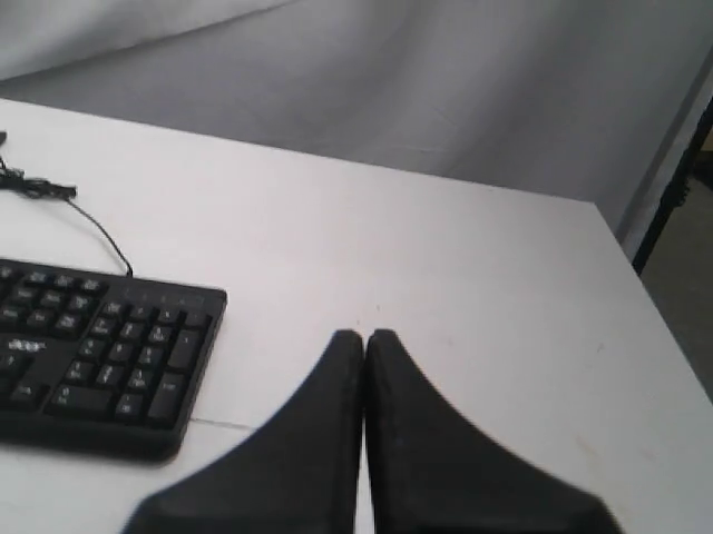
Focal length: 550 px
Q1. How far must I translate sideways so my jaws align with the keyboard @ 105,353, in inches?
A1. 6.5 to the left

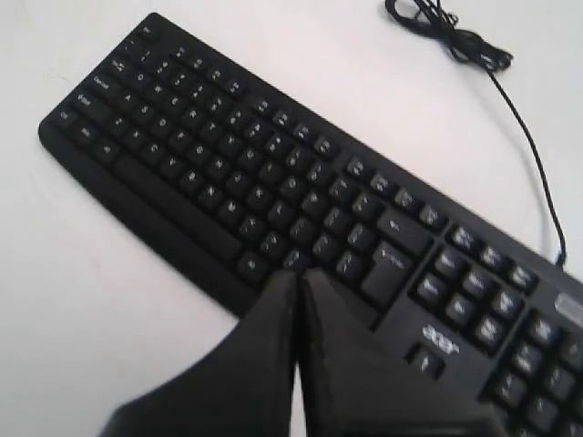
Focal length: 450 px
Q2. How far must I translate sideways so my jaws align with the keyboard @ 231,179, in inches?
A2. 1.6 to the left

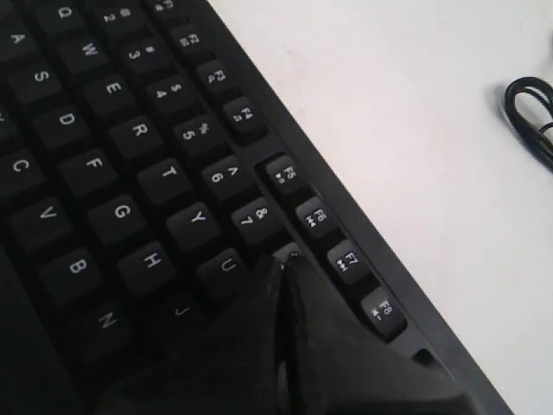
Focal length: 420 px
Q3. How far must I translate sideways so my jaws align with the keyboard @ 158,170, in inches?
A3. 1.6 to the left

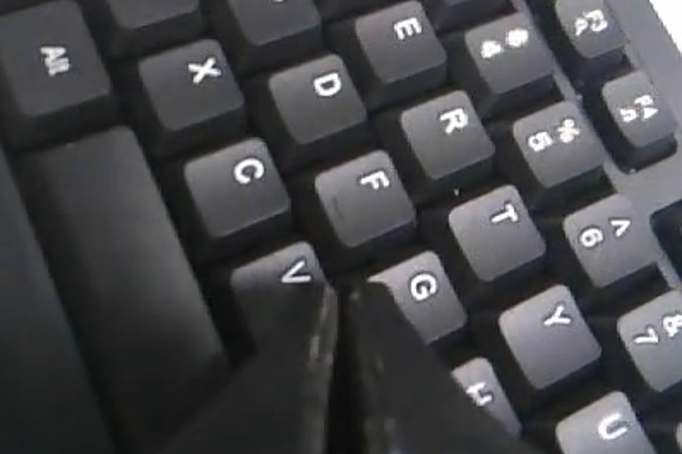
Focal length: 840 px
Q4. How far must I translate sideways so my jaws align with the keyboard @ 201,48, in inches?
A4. 0.9 to the left

